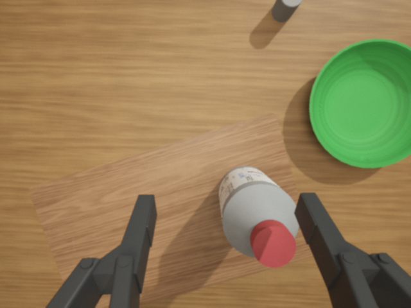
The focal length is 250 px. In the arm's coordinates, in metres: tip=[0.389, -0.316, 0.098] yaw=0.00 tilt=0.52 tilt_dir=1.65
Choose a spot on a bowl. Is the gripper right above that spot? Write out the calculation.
Bowl: pixel (365, 103)
Spot straight below the gripper: (217, 161)
Offset right in the image: about 0.182 m
Offset up in the image: about 0.073 m
Image right, in the arm's axes = (cos(yaw), sin(yaw)) = (cos(0.00), sin(0.00)) = (1.000, 0.000)
Image up, in the arm's axes = (-sin(yaw), cos(yaw)) = (0.000, 1.000)
Move = offset right * image right + offset up * image up = 0.182 * (1.000, 0.000) + 0.073 * (0.000, 1.000) = (0.182, 0.073) m
Goal = tip + move = (0.389, -0.316) + (0.182, 0.073) = (0.571, -0.243) m
Length of the move = sqrt(0.182^2 + 0.073^2) = 0.196 m
Lined up (within 0.02 m)? 0.196 >= 0.02, so no
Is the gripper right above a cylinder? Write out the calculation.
Cylinder: pixel (285, 9)
Spot straight below the gripper: (217, 161)
Offset right in the image: about 0.073 m
Offset up in the image: about 0.173 m
Image right, in the arm's axes = (cos(yaw), sin(yaw)) = (cos(0.00), sin(0.00)) = (1.000, 0.000)
Image up, in the arm's axes = (-sin(yaw), cos(yaw)) = (0.000, 1.000)
Move = offset right * image right + offset up * image up = 0.073 * (1.000, 0.000) + 0.173 * (0.000, 1.000) = (0.073, 0.173) m
Goal = tip + move = (0.389, -0.316) + (0.073, 0.173) = (0.462, -0.143) m
Length of the move = sqrt(0.073^2 + 0.173^2) = 0.188 m
Lined up (within 0.02 m)? 0.188 >= 0.02, so no
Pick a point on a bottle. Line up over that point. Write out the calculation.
Bottle: pixel (258, 216)
Spot straight below the gripper: (217, 161)
Offset right in the image: about 0.027 m
Offset up in the image: about -0.025 m
Image right, in the arm's axes = (cos(yaw), sin(yaw)) = (cos(0.00), sin(0.00)) = (1.000, 0.000)
Image up, in the arm's axes = (-sin(yaw), cos(yaw)) = (0.000, 1.000)
Move = offset right * image right + offset up * image up = 0.027 * (1.000, 0.000) + (-0.025) * (0.000, 1.000) = (0.027, -0.025) m
Goal = tip + move = (0.389, -0.316) + (0.027, -0.025) = (0.416, -0.341) m
Length of the move = sqrt(0.027^2 + (-0.025)^2) = 0.037 m
Lined up before moving (within 0.02 m)? 0.037 >= 0.02, so no
